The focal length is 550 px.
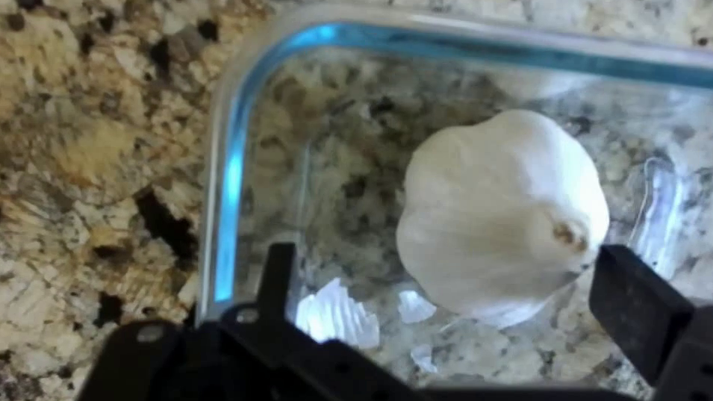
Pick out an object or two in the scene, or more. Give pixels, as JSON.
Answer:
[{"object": "clear glass bowl", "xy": [230, 196]}]

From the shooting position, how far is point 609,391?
0.315ft

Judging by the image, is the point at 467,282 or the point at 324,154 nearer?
the point at 467,282

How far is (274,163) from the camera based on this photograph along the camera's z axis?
0.186m

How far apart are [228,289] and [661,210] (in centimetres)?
15.1

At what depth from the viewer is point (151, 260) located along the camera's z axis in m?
0.198

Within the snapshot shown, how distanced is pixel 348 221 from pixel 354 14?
0.067m

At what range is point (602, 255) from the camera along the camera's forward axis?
0.508ft

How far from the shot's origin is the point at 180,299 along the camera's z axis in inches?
7.93

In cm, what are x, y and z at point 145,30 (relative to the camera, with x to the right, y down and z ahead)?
(-6.8, -5.5, 17.8)

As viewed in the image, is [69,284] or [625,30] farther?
[69,284]

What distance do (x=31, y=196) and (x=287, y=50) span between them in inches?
4.18

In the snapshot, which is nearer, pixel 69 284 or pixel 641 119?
pixel 641 119

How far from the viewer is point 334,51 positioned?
17.7 centimetres

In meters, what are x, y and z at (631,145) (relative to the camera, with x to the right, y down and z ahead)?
(0.090, -0.018, 0.182)

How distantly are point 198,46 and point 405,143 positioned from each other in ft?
0.245

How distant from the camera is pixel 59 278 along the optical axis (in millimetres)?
201

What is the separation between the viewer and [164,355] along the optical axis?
9.8 centimetres
